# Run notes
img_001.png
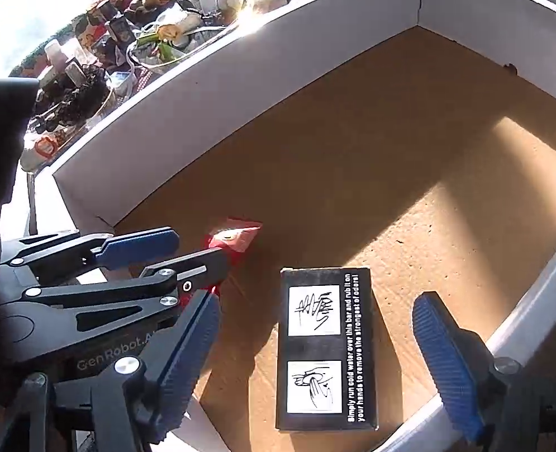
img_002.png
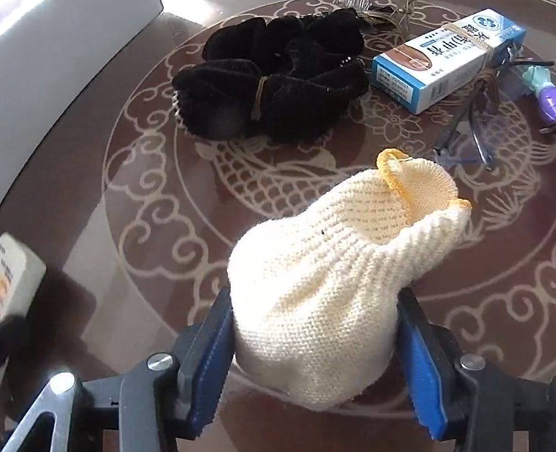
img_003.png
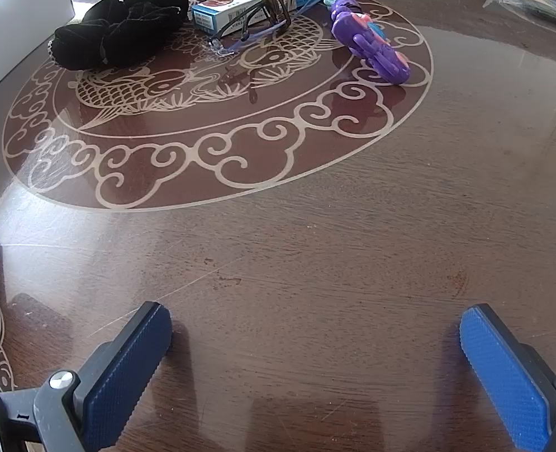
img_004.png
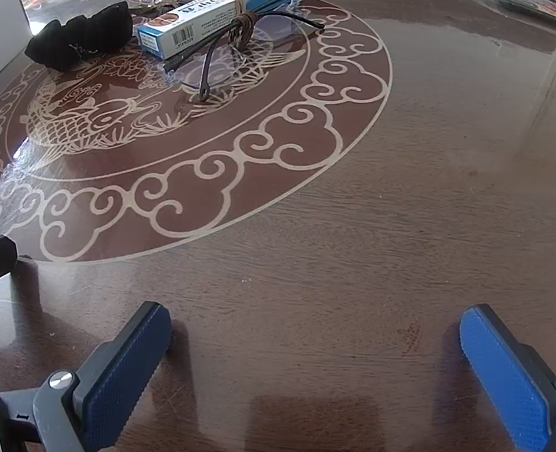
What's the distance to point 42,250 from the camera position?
14.1 centimeters
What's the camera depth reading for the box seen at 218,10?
22.4 centimeters
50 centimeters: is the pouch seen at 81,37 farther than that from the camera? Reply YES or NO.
NO
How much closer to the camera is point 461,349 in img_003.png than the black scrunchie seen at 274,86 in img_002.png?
6.6 centimeters
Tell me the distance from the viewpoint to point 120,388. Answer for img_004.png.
7.9 centimeters
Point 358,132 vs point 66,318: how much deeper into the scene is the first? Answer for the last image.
4.3 centimeters
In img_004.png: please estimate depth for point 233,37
21.4 centimeters
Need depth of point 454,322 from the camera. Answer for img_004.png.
10.9 centimeters
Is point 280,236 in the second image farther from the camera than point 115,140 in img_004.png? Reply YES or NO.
NO
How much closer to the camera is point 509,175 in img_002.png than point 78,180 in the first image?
10.9 centimeters
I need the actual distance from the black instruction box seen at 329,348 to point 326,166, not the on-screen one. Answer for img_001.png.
16.0 centimeters
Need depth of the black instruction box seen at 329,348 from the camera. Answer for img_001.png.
18.4 centimeters
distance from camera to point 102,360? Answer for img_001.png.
9.7 centimeters
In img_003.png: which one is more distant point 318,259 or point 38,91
Point 38,91
